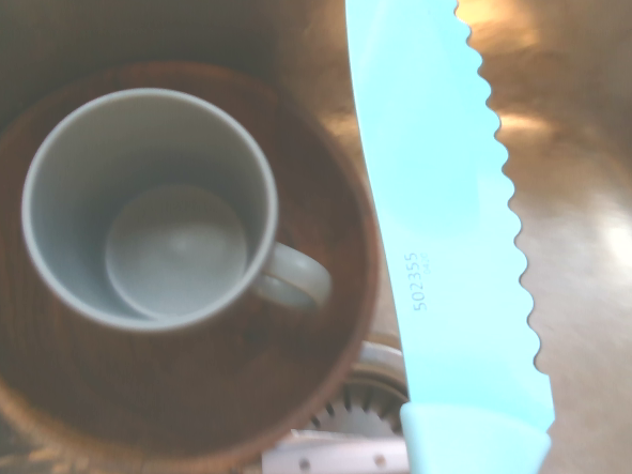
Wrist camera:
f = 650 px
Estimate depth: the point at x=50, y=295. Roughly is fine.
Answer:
30 cm
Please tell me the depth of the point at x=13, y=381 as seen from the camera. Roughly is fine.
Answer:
27 cm
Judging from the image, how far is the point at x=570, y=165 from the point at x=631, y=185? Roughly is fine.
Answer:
3 cm
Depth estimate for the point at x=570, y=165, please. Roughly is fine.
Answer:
34 cm
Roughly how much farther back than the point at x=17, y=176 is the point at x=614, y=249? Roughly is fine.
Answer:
4 cm
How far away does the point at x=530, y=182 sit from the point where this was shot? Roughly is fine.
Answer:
34 cm
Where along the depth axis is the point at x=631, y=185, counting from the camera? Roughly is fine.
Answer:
33 cm
